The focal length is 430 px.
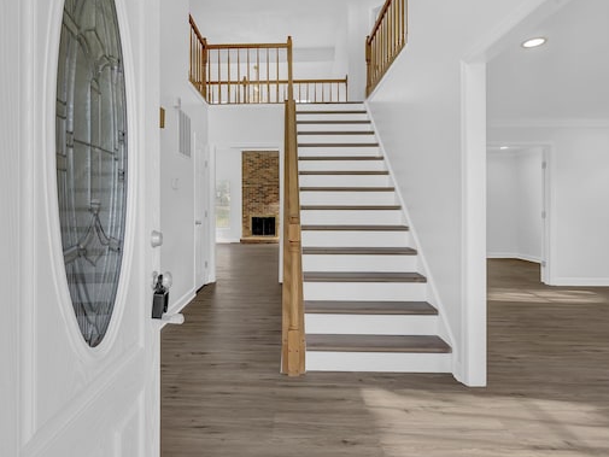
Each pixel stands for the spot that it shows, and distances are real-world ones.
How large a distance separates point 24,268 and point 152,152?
0.60 meters

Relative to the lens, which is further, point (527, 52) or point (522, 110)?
point (522, 110)

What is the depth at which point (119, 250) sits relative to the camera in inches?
39.3

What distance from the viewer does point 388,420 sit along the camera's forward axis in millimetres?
2331

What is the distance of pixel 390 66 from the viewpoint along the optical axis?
4868 mm

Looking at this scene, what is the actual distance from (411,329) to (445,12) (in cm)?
231

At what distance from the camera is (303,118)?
6.09m

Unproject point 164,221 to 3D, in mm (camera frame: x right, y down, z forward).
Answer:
(-1319, -69, 3977)

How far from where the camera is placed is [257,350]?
11.0 ft

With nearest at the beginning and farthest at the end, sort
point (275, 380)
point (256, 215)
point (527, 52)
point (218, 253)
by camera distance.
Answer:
point (275, 380) → point (527, 52) → point (218, 253) → point (256, 215)

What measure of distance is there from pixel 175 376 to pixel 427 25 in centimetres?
328

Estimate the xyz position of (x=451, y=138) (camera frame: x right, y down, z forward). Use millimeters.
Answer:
(1007, -624, 3024)

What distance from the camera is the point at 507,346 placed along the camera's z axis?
11.8 feet

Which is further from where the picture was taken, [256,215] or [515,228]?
[256,215]

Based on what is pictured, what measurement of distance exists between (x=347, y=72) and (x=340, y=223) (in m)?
4.50

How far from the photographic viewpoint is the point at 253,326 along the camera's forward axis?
4016 mm

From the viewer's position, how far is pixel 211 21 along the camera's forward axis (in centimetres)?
823

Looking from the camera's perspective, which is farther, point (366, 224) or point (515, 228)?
point (515, 228)

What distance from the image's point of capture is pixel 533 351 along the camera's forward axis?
139 inches

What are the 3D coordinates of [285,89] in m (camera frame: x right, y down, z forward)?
(-0.51, -3.59, 11.10)

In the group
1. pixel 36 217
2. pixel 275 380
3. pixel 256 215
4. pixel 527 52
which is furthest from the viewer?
pixel 256 215

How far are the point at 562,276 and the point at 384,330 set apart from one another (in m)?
4.59

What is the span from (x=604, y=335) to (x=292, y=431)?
328 cm
